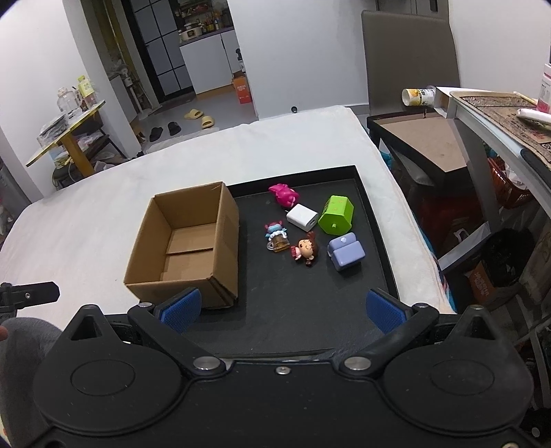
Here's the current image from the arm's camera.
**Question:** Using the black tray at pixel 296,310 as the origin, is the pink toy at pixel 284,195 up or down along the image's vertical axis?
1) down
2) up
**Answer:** 2) up

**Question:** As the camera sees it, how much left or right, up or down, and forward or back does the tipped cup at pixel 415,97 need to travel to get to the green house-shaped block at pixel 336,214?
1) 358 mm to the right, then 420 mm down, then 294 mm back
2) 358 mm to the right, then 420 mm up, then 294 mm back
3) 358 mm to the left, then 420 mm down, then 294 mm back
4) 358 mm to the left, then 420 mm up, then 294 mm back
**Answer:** 3) 358 mm to the left, then 420 mm down, then 294 mm back

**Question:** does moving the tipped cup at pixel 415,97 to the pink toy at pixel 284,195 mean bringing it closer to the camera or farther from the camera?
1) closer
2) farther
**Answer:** 1) closer

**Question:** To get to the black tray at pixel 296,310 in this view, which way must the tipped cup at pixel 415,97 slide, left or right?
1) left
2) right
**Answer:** 1) left

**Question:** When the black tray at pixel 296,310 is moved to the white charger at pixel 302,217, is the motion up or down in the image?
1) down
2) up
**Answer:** 2) up

